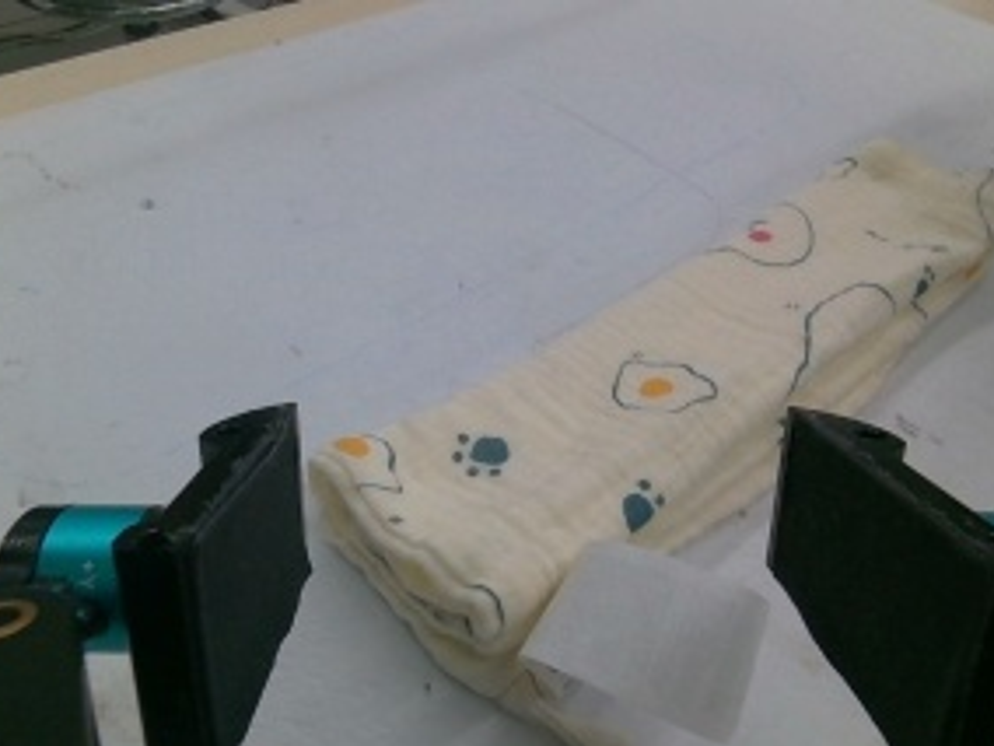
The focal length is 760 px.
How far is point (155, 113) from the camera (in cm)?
33.7
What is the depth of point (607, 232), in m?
0.306
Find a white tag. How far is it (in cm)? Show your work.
Location: (645, 639)
Endpoints: (551, 607), (746, 685)
Size in pixels = sqrt((746 - 551)**2 + (685 - 607)**2) = 210 px
Real size ~ 4.1 cm
Depth = focal length * real size / size in pixels = 760 * 4.1 / 210 = 14.8 cm
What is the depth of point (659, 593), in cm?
15.1
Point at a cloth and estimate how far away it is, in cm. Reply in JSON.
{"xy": [670, 404], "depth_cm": 21.2}
